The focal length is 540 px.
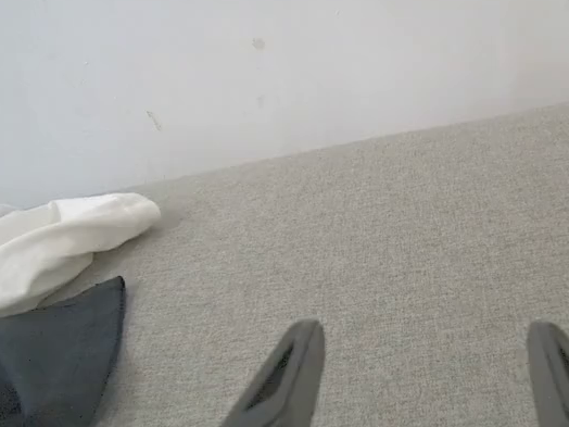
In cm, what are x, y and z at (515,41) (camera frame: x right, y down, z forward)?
(19.6, -15.1, 44.7)

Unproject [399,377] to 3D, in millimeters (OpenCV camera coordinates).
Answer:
(44, 66, 206)

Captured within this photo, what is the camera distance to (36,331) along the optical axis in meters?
0.284

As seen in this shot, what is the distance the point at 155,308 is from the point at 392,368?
137 millimetres

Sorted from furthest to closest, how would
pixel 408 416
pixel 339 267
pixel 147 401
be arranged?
pixel 339 267, pixel 147 401, pixel 408 416

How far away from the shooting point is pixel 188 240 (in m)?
0.343

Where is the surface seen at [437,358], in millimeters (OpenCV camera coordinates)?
(60, 59, 207)

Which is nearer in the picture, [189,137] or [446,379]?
[446,379]

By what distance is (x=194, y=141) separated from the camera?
57.2 cm

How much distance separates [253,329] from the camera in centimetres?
25.6

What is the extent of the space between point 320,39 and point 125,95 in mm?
190

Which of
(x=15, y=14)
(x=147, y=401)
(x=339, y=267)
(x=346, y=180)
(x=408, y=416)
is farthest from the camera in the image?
(x=15, y=14)

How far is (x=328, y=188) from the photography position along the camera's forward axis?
0.348 m

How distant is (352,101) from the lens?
20.22 inches

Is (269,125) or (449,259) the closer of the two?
(449,259)

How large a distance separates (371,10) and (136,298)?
300 millimetres

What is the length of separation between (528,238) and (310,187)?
0.502 ft

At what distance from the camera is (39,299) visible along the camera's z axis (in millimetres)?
327

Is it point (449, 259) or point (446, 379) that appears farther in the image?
point (449, 259)

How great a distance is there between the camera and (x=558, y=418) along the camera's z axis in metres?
0.075

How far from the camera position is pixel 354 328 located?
0.235 metres

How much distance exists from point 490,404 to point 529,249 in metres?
0.088

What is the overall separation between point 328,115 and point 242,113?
0.080 metres
